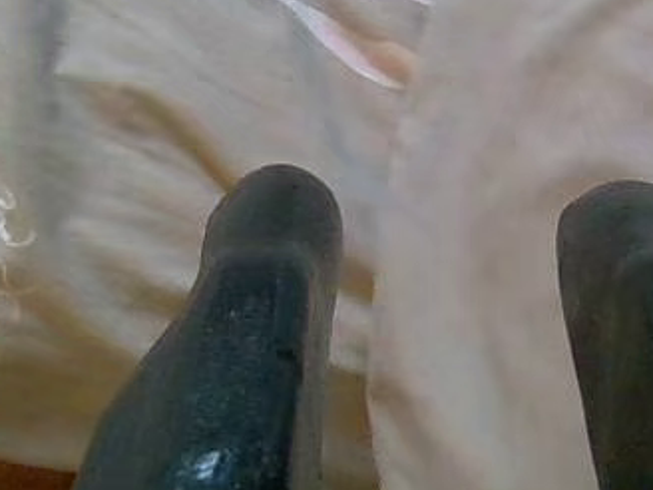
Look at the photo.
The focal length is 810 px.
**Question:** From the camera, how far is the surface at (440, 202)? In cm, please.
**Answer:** 25 cm.

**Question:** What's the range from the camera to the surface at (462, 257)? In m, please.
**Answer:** 0.23 m.

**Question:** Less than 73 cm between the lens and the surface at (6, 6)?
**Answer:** Yep.

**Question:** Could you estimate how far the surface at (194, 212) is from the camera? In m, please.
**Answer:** 0.29 m.

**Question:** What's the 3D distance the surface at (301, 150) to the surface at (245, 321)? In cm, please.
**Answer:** 23 cm.

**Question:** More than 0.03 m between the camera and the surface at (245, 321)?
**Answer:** Yep.

